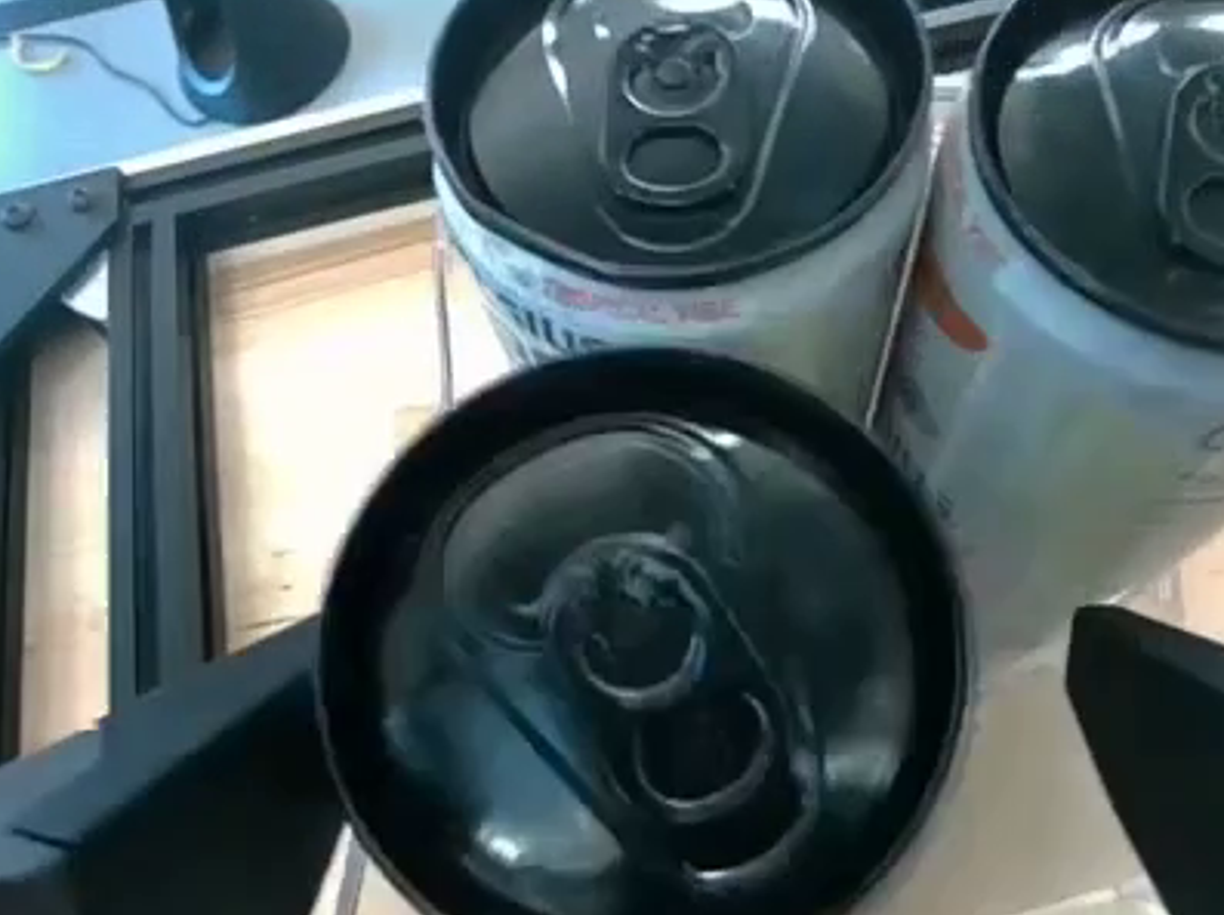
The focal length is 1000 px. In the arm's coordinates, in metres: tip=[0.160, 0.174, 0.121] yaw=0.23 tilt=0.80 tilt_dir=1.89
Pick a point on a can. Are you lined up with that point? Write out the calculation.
Can: at (642, 685)
Going straight down, the gripper lands at: (739, 653)
Error right in the picture ~ -0.007 m
Error up in the picture ~ -0.010 m
Picture right, in the arm's axes = (cos(yaw), sin(yaw)) = (cos(0.23), sin(0.23)) = (0.974, 0.228)
Picture up, in the arm's axes = (-sin(yaw), cos(yaw)) = (-0.228, 0.974)
Move = error right * picture right + error up * picture up = -0.007 * (0.974, 0.228) + (-0.010) * (-0.228, 0.974) = (-0.005, -0.011) m
New position = tip + move = (0.160, 0.174) + (-0.005, -0.011) = (0.155, 0.163) m
Distance to move = sqrt((-0.005)**2 + (-0.011)**2) = 0.012 m
Lined up (within 0.02 m)? 0.012 < 0.02, so yes
